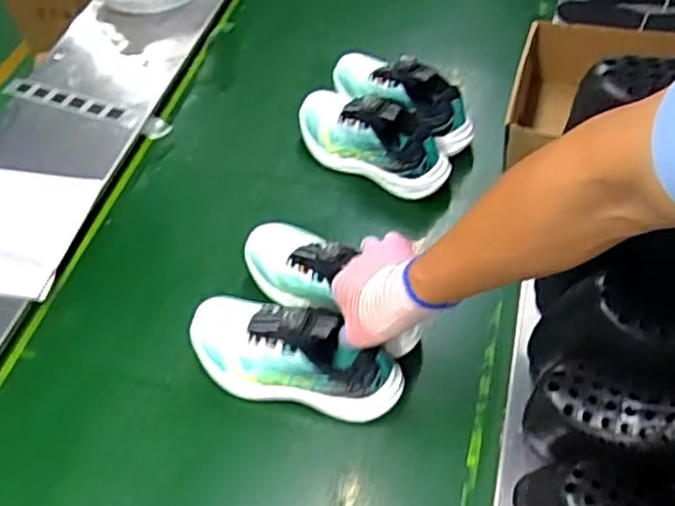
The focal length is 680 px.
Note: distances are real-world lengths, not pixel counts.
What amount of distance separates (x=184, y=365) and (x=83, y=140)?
0.422 meters

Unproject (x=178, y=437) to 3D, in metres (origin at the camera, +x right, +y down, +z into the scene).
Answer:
(-0.170, 0.198, 0.726)

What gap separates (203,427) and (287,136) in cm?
44.7

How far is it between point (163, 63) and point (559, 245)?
0.971 metres

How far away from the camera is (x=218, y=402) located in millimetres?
740

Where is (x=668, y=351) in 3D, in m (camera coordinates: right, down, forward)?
(0.257, 0.077, 0.526)

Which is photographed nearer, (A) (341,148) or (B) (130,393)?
(B) (130,393)

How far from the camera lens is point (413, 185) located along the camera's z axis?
2.888 ft

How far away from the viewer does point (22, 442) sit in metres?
0.730

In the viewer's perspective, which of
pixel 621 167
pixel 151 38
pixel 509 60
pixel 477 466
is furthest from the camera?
pixel 151 38

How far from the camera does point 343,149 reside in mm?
928

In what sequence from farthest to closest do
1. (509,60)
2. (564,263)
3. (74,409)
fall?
(509,60)
(74,409)
(564,263)

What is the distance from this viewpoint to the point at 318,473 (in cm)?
69.8

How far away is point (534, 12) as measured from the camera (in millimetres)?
1147

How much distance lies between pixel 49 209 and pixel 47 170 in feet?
0.233

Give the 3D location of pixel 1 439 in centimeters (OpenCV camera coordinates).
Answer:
(-36.5, 20.3, 73.6)

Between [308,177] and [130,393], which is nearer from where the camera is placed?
[130,393]

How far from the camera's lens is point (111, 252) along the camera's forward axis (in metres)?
0.873

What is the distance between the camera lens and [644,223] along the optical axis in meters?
0.411

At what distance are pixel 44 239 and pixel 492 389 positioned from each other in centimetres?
58.4

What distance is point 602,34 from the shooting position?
0.879 meters

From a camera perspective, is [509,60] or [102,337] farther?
[509,60]

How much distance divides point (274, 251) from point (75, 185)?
330mm
